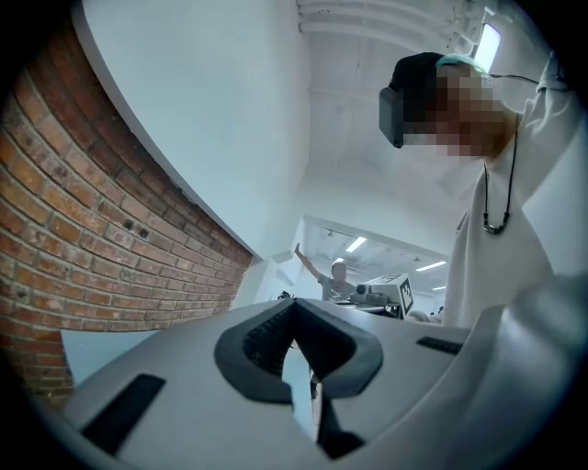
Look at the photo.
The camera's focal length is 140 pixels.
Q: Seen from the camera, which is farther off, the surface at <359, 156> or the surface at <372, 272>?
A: The surface at <372, 272>
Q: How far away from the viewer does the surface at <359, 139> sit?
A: ~1.6 meters
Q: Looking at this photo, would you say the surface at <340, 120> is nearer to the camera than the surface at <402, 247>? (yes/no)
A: Yes
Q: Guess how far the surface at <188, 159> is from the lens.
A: ~0.4 meters
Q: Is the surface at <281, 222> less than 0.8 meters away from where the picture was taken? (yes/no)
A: No
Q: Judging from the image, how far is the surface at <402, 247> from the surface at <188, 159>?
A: ~2.3 meters
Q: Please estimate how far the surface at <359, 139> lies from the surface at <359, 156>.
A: ~0.3 meters
